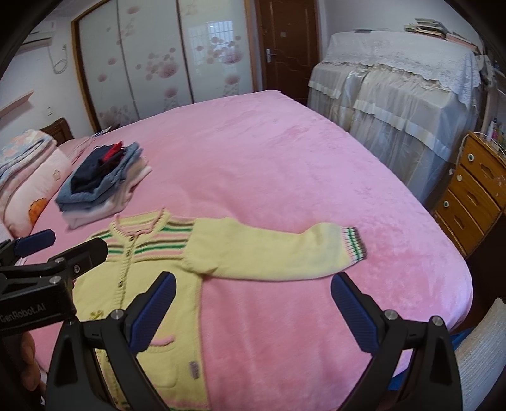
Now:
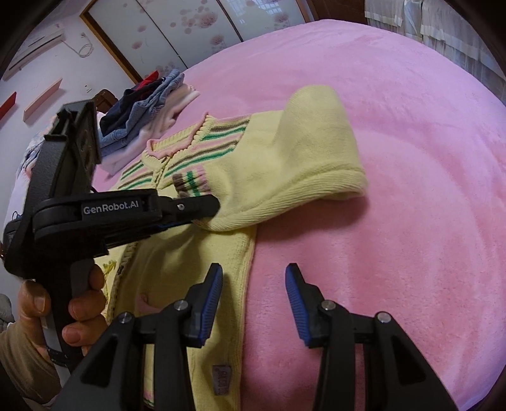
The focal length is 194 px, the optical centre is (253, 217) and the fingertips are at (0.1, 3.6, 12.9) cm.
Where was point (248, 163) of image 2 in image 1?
[195, 260]
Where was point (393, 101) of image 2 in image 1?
[288, 214]
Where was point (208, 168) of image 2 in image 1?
[169, 258]
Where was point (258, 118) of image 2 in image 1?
[200, 223]
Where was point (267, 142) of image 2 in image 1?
[206, 243]
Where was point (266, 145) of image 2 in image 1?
[205, 245]
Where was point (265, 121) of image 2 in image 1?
[204, 226]
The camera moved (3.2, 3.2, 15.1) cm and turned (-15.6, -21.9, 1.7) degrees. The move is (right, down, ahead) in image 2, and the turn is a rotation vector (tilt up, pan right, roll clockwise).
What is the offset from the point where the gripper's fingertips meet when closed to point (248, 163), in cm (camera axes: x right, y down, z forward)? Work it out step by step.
Same point in image 1: (195, 260)
Lens distortion: too large to triangulate
Estimated depth ≈ 16.4 cm
Right of the camera = (x − centre x) × depth / focal length = (248 − 253) × 16.4 / 194 = -0.4 cm
Down from the camera = (y − centre y) × depth / focal length = (163 − 217) × 16.4 / 194 = -4.6 cm
From the fingertips = (right, down, depth) − fingertips = (-0.4, -4.6, 16.4) − (0.1, 3.6, 12.9) = (-0.5, -8.2, 3.5) cm
Would closing now pinch that exact spot? no
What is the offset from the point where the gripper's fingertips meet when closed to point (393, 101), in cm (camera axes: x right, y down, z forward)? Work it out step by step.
Same point in image 1: (288, 214)
Lens distortion: too large to triangulate
Estimated depth ≈ 15.3 cm
Right of the camera ≈ 16.5 cm
Down from the camera ≈ -13.7 cm
From the fingertips = (right, down, depth) − fingertips = (16.5, -13.7, 15.3) − (0.1, 3.6, 12.9) = (16.4, -17.3, 2.4) cm
Would closing now pinch that exact spot? no
